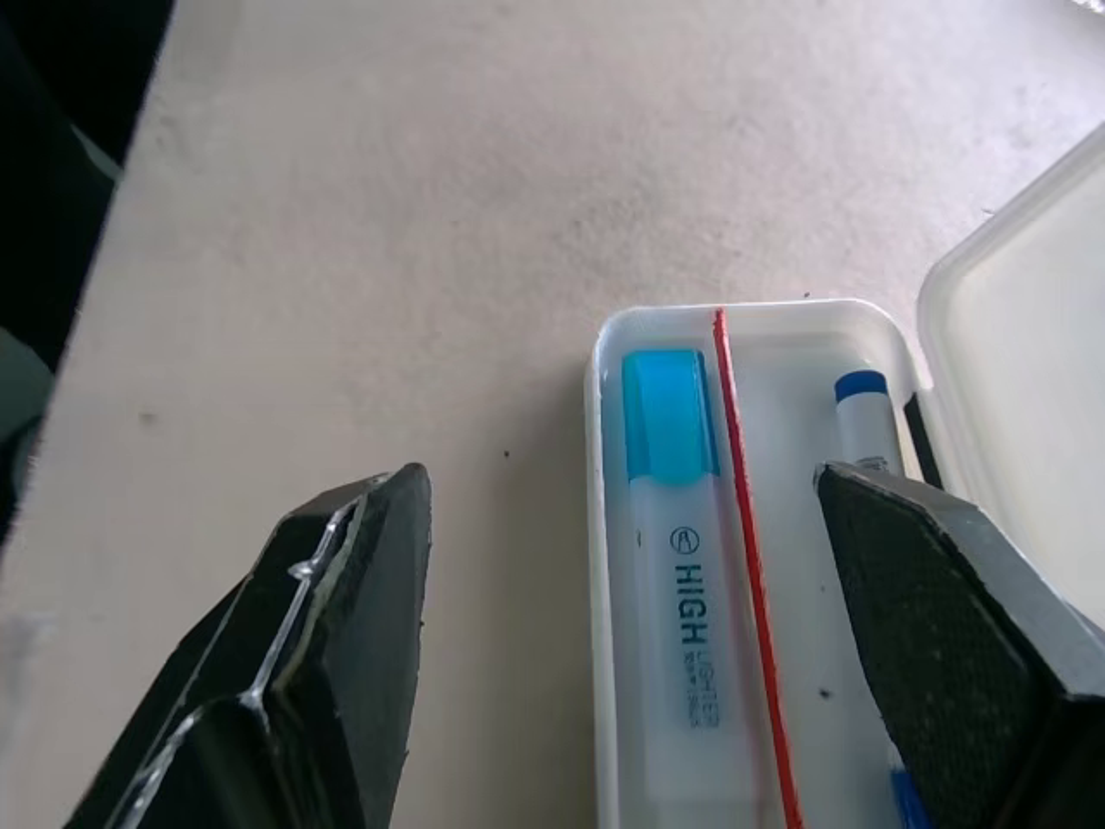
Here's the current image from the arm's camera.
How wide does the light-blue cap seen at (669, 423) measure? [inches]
0.8 in
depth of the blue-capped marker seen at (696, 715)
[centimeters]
15.0 cm
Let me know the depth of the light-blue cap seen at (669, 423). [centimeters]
17.1 cm
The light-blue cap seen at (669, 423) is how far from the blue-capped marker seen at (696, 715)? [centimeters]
6.8 cm
